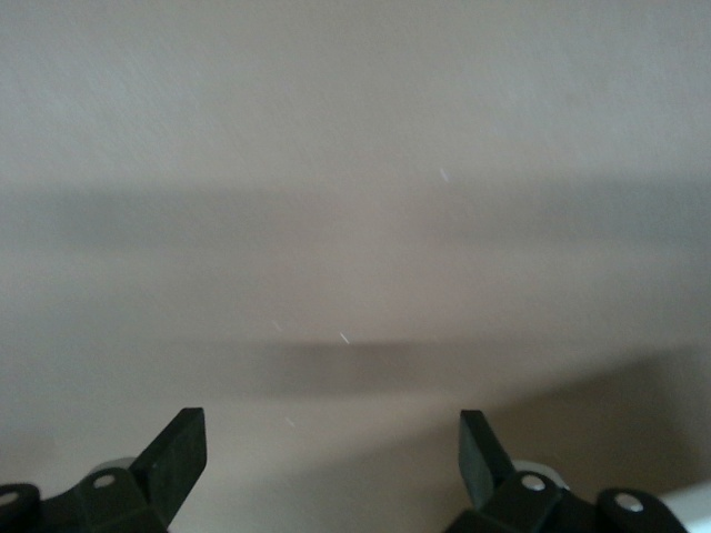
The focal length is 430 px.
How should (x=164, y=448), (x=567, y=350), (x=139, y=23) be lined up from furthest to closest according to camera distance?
(x=567, y=350)
(x=139, y=23)
(x=164, y=448)

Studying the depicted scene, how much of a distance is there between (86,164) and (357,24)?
0.468 ft

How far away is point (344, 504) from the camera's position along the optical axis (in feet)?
0.824

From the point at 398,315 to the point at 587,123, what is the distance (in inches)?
4.93

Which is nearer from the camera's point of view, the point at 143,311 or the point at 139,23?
the point at 139,23

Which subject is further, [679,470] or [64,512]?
[679,470]

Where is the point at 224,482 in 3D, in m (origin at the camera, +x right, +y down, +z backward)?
(-0.078, 0.123, -0.250)

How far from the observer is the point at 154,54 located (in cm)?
19.1

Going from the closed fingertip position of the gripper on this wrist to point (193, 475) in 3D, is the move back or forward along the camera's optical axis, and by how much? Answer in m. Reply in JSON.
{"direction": "back", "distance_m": 0.023}

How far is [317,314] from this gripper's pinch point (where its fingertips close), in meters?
0.070

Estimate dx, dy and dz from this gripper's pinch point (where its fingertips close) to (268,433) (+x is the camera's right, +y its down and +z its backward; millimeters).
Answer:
(-40, 29, -76)

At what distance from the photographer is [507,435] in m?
0.236

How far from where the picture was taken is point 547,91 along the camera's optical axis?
0.190 m

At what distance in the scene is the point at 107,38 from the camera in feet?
0.623

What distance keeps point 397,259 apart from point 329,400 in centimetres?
8.6

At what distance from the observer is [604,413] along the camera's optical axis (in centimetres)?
23.1

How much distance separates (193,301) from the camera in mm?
221

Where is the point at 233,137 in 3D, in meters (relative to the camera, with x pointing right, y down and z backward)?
(-0.058, -0.062, -0.199)

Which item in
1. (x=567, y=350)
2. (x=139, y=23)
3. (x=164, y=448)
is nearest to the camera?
(x=164, y=448)

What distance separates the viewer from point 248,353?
0.228 m

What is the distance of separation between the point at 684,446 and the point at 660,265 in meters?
0.107

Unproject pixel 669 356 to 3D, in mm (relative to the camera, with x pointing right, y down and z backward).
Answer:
(161, 45, -222)

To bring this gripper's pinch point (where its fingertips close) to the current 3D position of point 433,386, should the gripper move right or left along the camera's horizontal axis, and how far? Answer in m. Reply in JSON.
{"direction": "right", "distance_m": 0.050}

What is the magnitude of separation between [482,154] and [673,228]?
10.0 centimetres

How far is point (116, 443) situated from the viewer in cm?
24.5

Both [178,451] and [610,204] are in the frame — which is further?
[610,204]

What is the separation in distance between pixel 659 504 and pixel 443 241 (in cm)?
13.4
